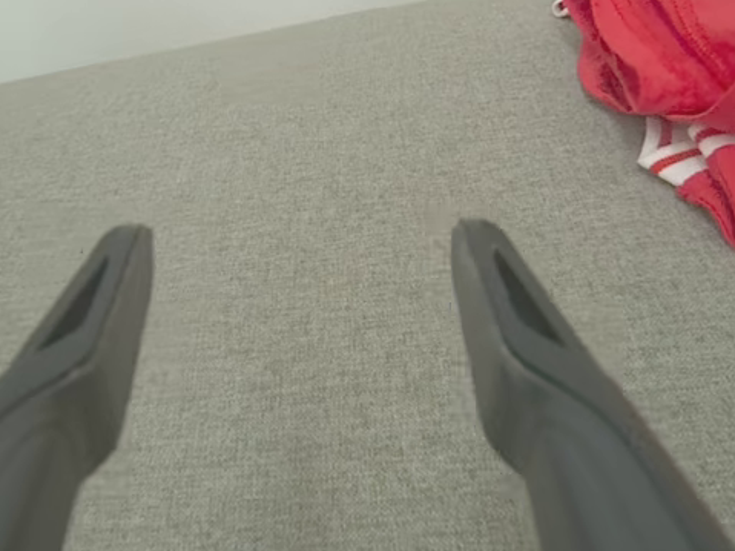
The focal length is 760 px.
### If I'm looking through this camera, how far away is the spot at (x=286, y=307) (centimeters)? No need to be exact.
23

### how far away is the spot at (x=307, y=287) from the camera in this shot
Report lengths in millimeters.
235

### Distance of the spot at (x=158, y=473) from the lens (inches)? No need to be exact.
8

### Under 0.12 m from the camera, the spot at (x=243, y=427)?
nope

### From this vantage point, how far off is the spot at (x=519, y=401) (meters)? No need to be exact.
0.09

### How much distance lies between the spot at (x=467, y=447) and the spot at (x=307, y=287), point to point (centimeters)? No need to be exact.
7

